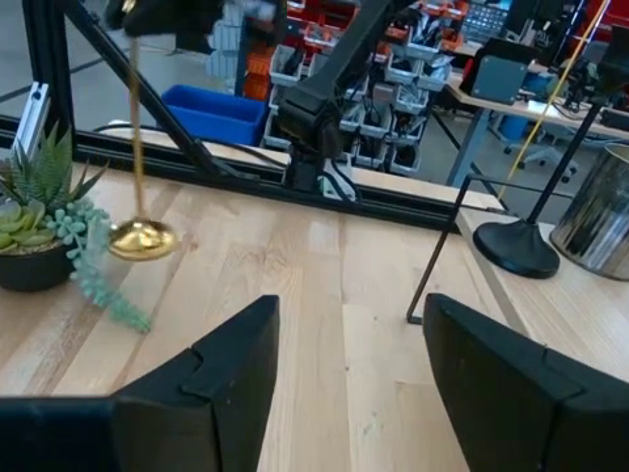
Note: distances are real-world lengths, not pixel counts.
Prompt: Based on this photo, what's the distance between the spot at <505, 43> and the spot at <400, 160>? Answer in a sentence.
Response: From the spot at <505, 43> to the spot at <400, 160> it is 2.5ft.

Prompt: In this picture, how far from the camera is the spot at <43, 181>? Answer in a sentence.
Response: The z-distance from the camera to the spot at <43, 181> is 1.3ft.

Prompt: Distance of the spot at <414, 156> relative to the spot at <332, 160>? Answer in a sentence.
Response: The spot at <332, 160> and the spot at <414, 156> sit about 6.0ft from each other.

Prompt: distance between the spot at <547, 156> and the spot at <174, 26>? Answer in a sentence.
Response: The straight-line distance between the spot at <547, 156> and the spot at <174, 26> is 11.9ft.

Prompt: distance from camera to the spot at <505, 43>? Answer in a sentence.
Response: Along the camera's viewing axis, the spot at <505, 43> is 6.6ft out.

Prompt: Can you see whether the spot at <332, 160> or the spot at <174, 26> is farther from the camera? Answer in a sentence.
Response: Of the spot at <332, 160> and the spot at <174, 26>, the more distant from the viewpoint is the spot at <332, 160>.

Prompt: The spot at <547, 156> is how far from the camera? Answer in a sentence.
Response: The z-distance from the camera to the spot at <547, 156> is 11.0ft.

